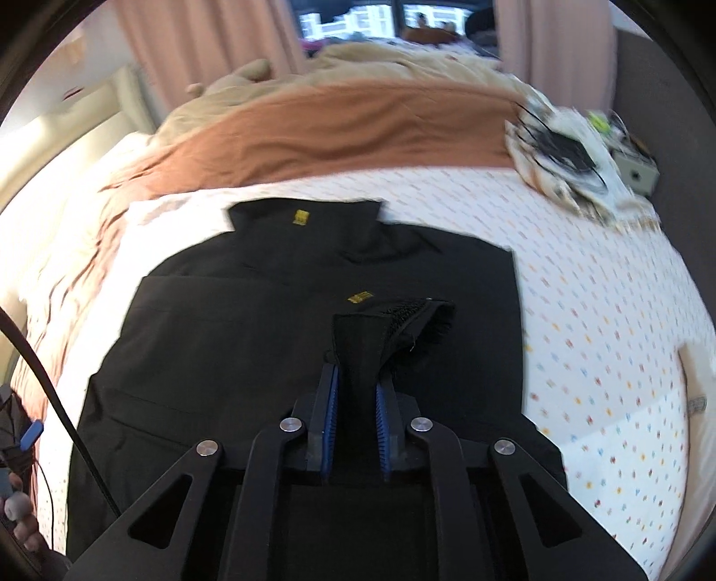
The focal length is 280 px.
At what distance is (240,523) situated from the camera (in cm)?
3.9

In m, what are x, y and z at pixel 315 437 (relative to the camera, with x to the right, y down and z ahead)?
(-0.010, 0.038, 0.071)

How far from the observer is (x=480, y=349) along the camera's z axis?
0.222 m

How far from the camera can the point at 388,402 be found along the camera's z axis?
0.287ft

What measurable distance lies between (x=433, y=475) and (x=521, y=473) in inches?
0.94

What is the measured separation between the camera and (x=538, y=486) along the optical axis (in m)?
0.047

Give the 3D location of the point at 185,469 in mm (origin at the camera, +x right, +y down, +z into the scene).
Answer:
(-42, 43, 52)

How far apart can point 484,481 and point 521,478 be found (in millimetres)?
11

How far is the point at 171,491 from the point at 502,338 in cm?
25.8

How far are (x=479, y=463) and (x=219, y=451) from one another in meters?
0.071

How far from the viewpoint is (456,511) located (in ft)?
0.143

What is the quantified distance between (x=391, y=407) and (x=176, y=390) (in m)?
0.223

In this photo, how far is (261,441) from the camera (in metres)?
0.066

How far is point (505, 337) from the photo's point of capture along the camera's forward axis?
0.758ft

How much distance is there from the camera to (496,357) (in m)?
0.219

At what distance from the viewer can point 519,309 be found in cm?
25.0

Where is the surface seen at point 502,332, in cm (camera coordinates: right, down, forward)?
(13.9, 3.0, 23.4)
